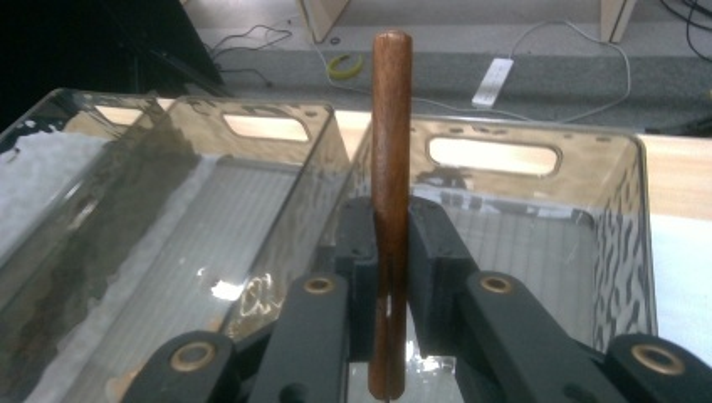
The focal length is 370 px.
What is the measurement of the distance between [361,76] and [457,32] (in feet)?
1.48

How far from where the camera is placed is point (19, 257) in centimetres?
24.9

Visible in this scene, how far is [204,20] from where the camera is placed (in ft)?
6.81

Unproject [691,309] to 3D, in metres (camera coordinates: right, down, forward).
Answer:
(0.195, 0.063, 0.211)

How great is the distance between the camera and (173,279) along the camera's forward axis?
0.30 metres

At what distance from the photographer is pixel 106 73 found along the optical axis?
124.5cm

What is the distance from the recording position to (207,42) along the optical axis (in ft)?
6.30

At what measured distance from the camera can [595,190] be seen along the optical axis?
239mm

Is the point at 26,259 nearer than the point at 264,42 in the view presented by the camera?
Yes

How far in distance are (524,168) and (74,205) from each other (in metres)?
0.33

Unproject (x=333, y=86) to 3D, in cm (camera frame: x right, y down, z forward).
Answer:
(-9.1, -47.2, 149.5)

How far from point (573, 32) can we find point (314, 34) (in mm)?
1061

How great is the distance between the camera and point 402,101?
0.09 meters

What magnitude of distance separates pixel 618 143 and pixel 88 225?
0.35m

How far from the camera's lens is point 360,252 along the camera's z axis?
0.07 m

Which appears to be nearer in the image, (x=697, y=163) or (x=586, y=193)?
(x=586, y=193)

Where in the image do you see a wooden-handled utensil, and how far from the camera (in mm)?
(390, 168), 88 mm

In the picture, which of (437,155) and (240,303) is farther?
(437,155)
